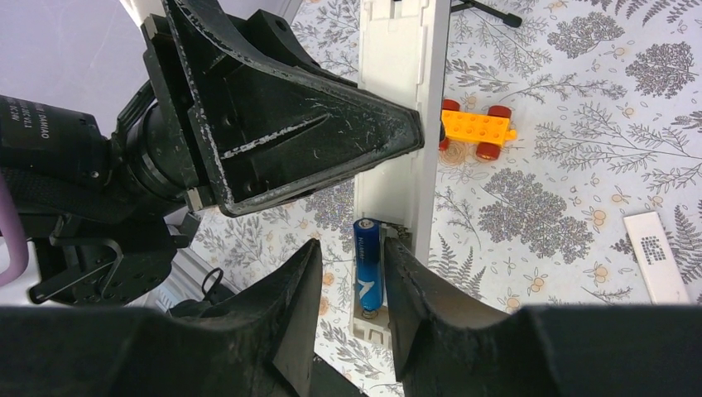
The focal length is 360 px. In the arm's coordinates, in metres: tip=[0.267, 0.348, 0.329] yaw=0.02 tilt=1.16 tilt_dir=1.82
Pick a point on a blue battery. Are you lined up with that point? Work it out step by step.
Blue battery: pixel (367, 265)
Going straight down, the gripper lands at: (352, 246)
Gap right in the image ≈ 0.006 m
Gap up in the image ≈ -0.007 m
Image right, in the arm's axes = (cos(yaw), sin(yaw)) = (cos(0.02), sin(0.02)) = (1.000, 0.020)
Image up, in the arm's axes = (-sin(yaw), cos(yaw)) = (-0.020, 1.000)
Move = gap right × image right + gap up × image up = 0.006 × (1.000, 0.020) + (-0.007) × (-0.020, 1.000) = (0.006, -0.007) m
Goal = tip + move = (0.267, 0.348) + (0.006, -0.007) = (0.273, 0.341) m
Distance to move = √(0.006² + (-0.007)²) = 0.009 m
Lined up (within 0.02 m)? 0.009 < 0.02, so yes
